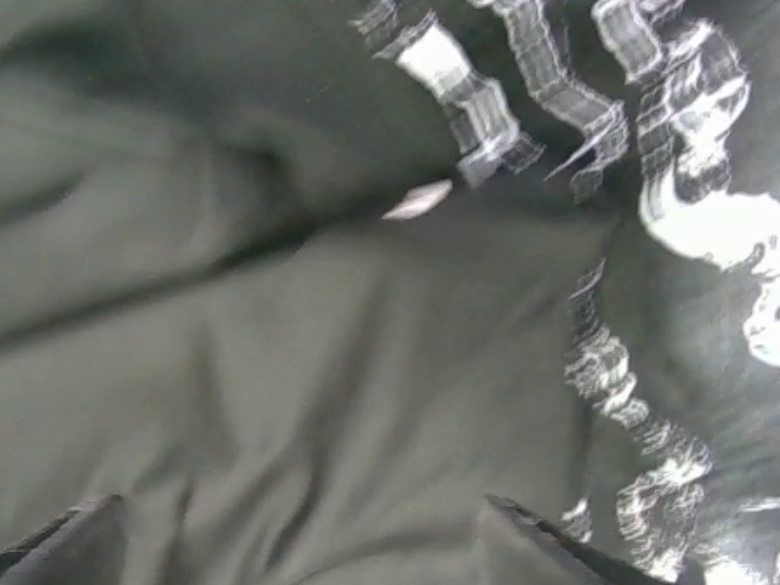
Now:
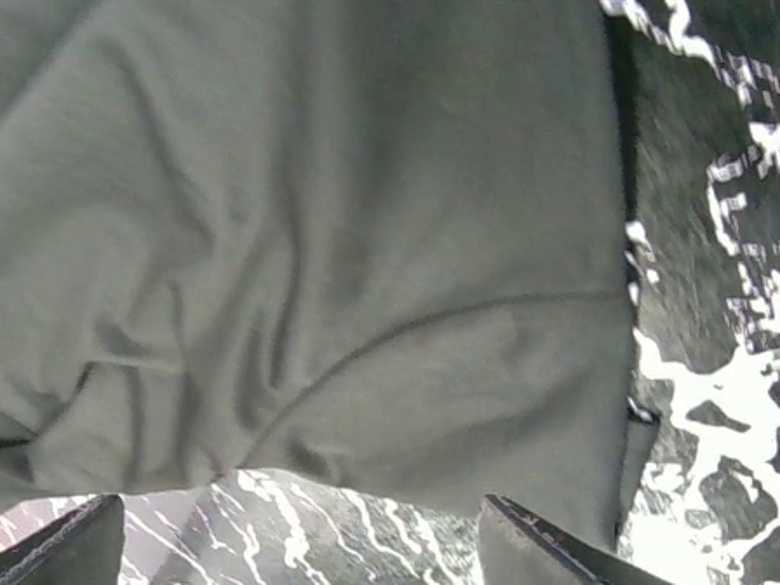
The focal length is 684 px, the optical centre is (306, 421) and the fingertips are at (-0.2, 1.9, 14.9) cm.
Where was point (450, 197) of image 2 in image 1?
[445, 464]
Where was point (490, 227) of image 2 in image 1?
[472, 487]
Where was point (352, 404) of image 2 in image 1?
out of view
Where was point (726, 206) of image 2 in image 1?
[642, 504]
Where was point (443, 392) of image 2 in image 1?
out of view
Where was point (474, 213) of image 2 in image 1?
[462, 477]
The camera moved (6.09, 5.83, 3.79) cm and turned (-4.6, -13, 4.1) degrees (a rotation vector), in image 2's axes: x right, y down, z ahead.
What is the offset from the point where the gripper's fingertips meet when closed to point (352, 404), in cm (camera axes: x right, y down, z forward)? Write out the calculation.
Match in image 1: out of view, so can't triangulate
Depth: about 26.0 cm
Right of the camera = (x - centre x) * depth / focal length = (352 - 306) * 26.0 / 684 = 1.7 cm
Down from the camera = (y - centre y) * depth / focal length = (404 - 421) * 26.0 / 684 = -0.6 cm
From the fingertips = (right, down, depth) - fingertips = (1.7, -0.6, 26.0) - (-0.2, 1.9, 14.9) = (1.9, -2.5, 11.1) cm
Between the fingers? no
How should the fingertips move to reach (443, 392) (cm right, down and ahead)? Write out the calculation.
Match in image 1: out of view, so can't triangulate
Depth: about 23.8 cm
Right of the camera = (x - centre x) * depth / focal length = (443 - 306) * 23.8 / 684 = 4.8 cm
Down from the camera = (y - centre y) * depth / focal length = (392 - 421) * 23.8 / 684 = -1.0 cm
From the fingertips = (right, down, depth) - fingertips = (4.8, -1.0, 23.8) - (-0.2, 1.9, 14.9) = (5.0, -2.9, 8.9) cm
Between the fingers? no
